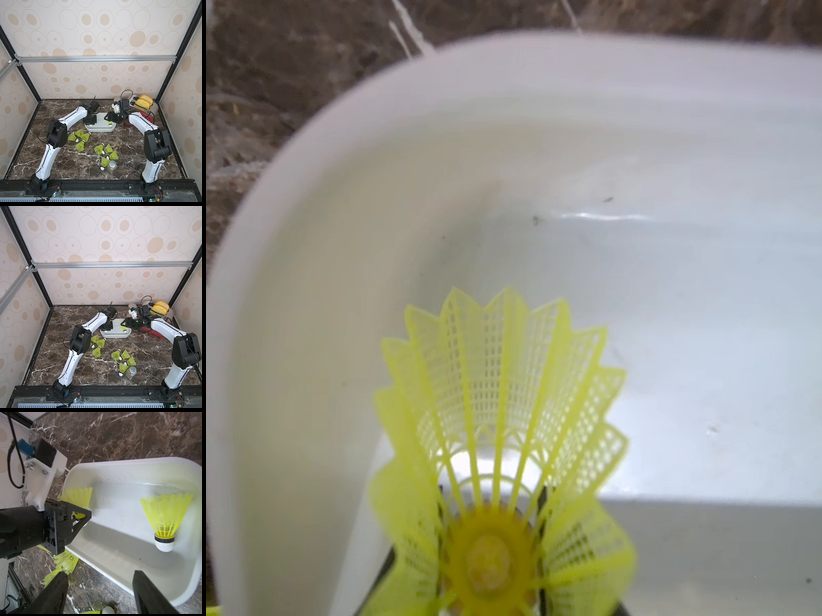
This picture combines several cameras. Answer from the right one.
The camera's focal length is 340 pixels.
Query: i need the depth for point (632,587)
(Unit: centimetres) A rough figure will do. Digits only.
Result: 14
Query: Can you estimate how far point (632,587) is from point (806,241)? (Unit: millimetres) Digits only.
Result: 129
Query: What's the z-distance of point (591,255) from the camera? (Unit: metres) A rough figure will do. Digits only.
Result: 0.11
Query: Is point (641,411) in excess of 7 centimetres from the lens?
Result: Yes.
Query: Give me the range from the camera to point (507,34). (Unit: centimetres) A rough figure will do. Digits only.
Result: 10
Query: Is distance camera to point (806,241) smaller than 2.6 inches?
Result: No.
